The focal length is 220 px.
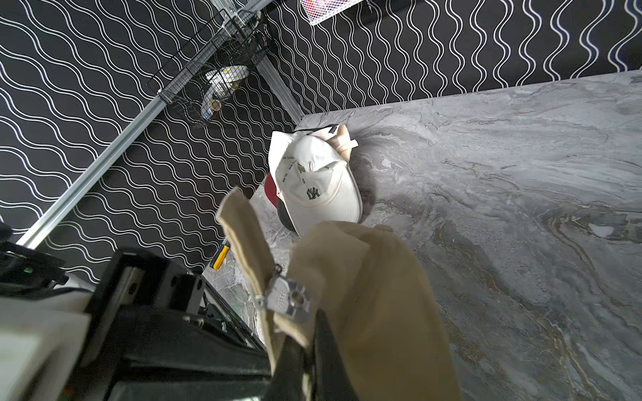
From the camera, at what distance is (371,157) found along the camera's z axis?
0.618 meters

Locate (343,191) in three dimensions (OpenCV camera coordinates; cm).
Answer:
(7.7, -1.0, 52.8)

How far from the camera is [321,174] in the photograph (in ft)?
1.824

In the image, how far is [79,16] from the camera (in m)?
0.526

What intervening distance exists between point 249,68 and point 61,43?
17.22 inches

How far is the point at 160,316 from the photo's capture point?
11.2 centimetres

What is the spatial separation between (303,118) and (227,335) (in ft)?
3.050

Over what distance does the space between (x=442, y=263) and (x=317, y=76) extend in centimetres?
70.4

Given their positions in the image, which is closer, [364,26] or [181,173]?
[364,26]

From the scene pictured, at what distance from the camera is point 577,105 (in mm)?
411

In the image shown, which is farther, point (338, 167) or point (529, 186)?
point (338, 167)

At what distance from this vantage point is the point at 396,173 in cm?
54.3

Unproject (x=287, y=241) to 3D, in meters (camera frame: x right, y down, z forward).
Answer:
(-0.065, 0.115, 0.619)

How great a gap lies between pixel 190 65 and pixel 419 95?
0.694m

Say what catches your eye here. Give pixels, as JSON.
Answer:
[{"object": "buckle", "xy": [286, 298]}]

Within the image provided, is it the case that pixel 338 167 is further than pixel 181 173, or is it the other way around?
pixel 181 173

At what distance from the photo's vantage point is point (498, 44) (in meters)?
0.486

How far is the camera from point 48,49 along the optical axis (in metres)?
0.499
